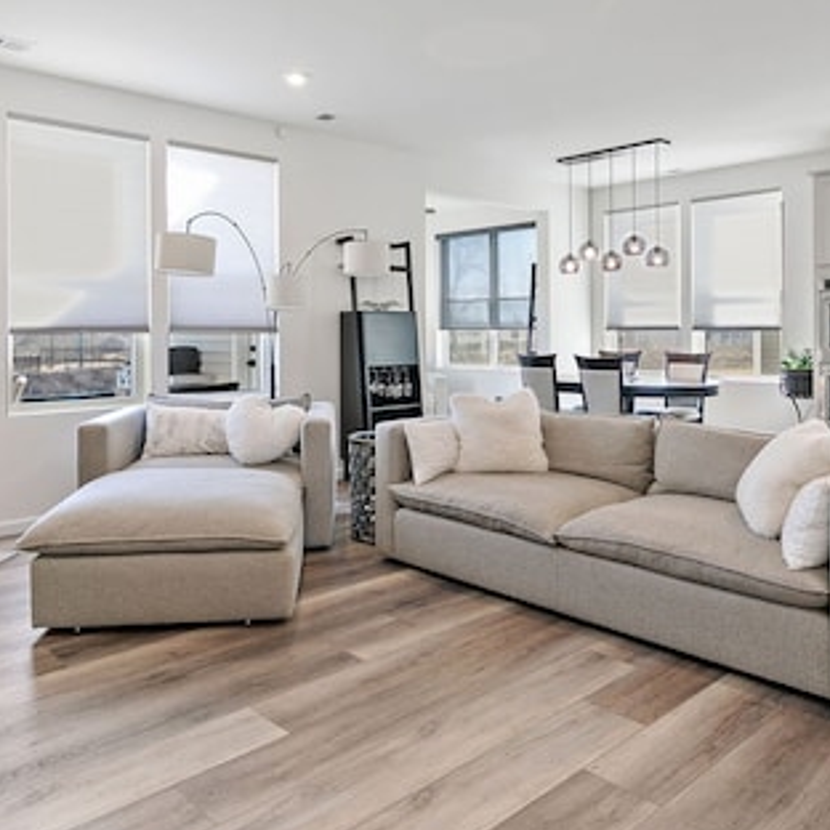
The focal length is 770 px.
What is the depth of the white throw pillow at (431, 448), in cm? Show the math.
Edge pixels: (422, 419), (422, 485)
Physical size ≈ 34.2 cm
Apparent size = 485 − 419 = 66 px
Depth = focal length × physical size ÷ apparent size = 770 × 34.2 ÷ 66 = 399.0 cm
